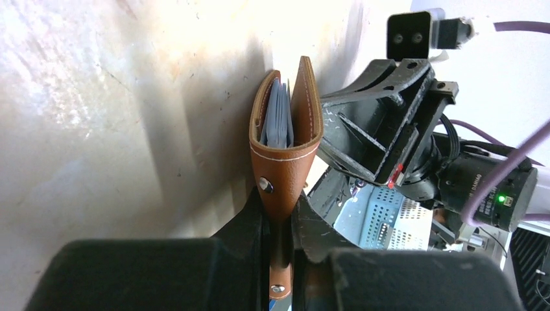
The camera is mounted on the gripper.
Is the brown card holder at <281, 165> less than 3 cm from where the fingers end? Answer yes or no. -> no
